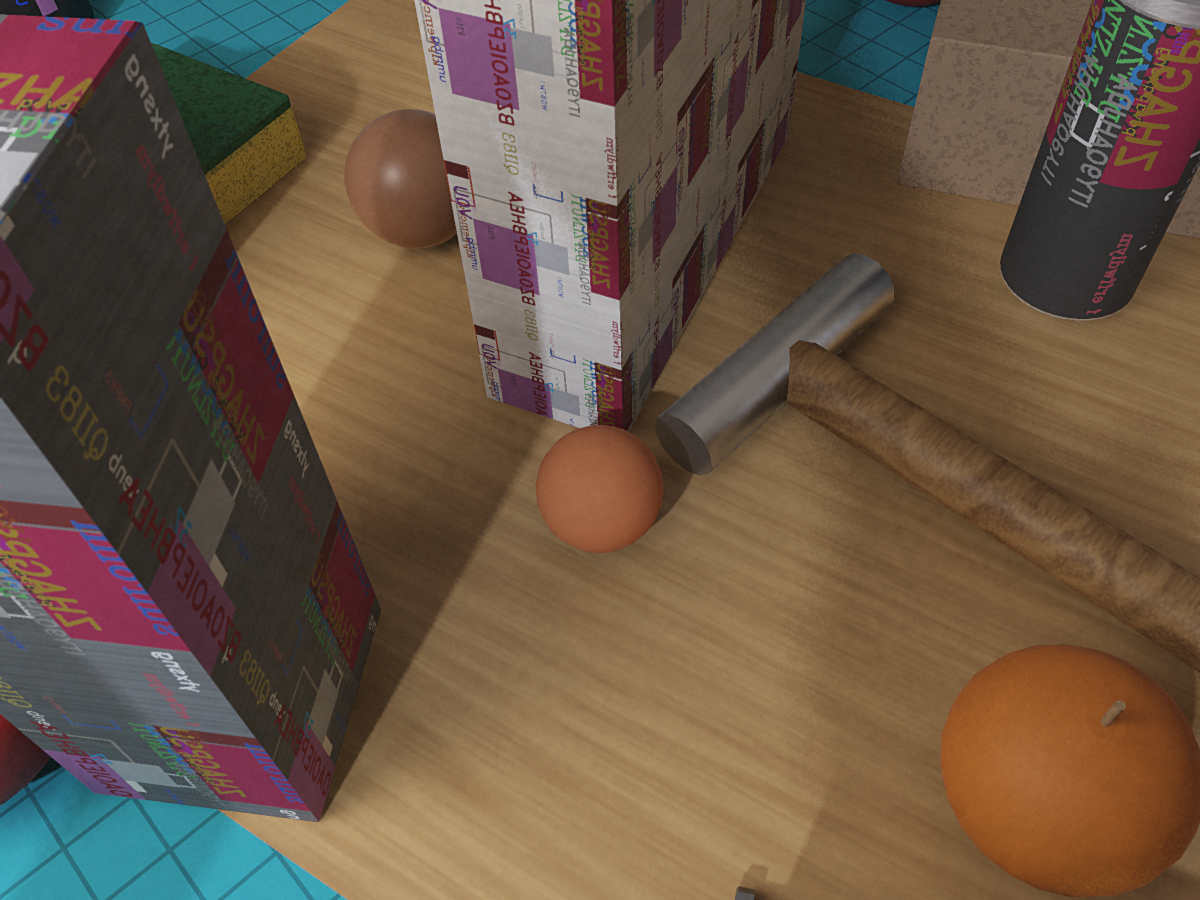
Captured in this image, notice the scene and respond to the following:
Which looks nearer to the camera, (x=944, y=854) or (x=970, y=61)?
(x=944, y=854)

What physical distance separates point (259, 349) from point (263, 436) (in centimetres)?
2.1

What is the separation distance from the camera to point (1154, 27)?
32.7 centimetres

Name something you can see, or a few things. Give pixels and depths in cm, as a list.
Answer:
- ball (599,488): 33.7 cm

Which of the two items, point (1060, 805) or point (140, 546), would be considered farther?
point (1060, 805)

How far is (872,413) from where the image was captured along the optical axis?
37.1cm

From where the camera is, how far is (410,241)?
17.35 inches

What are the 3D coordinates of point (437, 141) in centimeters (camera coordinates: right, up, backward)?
(-6.5, 12.3, -42.5)

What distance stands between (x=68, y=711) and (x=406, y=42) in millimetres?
408

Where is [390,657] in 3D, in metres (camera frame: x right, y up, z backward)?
(-0.068, -0.067, -0.346)

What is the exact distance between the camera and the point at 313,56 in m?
0.56

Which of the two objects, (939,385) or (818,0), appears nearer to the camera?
(939,385)

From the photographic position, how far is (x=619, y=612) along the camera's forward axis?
13.92 inches

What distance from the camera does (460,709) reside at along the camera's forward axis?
1.098 feet

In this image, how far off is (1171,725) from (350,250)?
0.36m

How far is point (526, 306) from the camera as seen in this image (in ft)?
1.18

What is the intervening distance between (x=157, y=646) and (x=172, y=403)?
2.14 inches

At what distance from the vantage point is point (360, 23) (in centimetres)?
57.4
